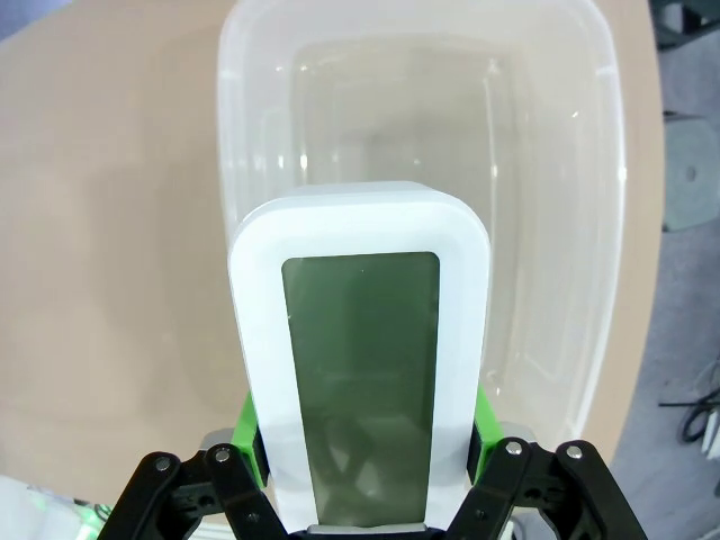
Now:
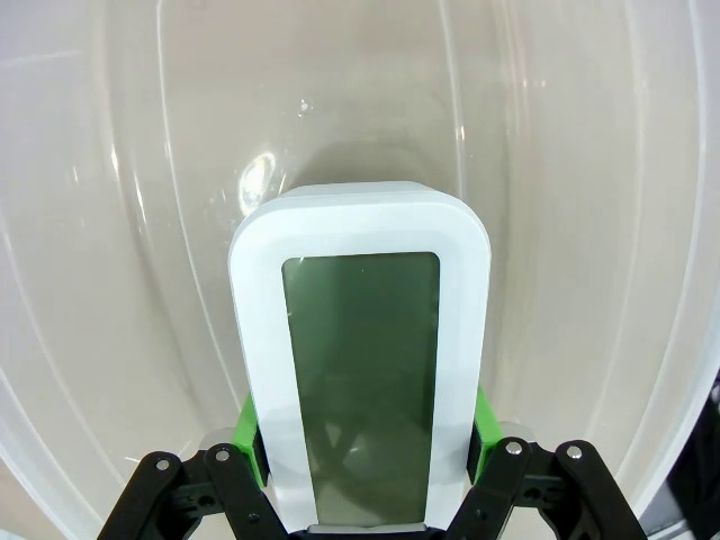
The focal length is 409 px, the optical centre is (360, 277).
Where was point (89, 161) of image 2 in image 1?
[276, 177]
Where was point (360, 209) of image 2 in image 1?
moved
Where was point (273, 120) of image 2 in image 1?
[398, 168]
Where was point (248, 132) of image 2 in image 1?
[383, 172]
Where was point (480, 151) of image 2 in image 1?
[503, 190]
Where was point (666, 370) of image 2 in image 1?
[625, 335]
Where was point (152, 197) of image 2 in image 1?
hidden
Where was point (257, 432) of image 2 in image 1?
on the gripper
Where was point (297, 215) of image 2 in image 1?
moved
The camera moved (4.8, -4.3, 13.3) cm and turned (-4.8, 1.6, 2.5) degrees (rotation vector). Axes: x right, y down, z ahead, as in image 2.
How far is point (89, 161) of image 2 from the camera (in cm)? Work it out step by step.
In image 1: (276, 177)
Lens distortion: too large to triangulate
Estimated depth ≈ 15.0 cm
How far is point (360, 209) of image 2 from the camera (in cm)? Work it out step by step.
In image 1: it moved, so can't triangulate
Estimated depth ≈ 9.0 cm
